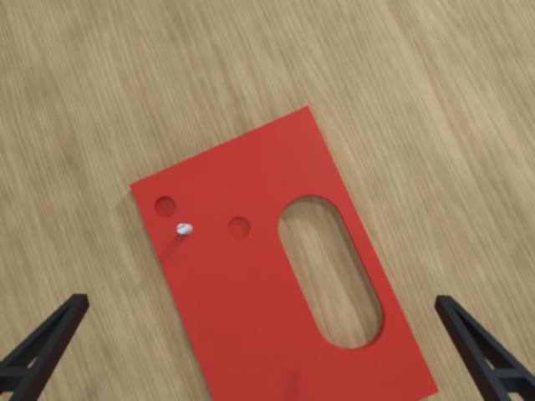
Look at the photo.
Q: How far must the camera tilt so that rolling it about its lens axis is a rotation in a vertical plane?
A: 83°
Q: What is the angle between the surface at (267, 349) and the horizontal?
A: 0°
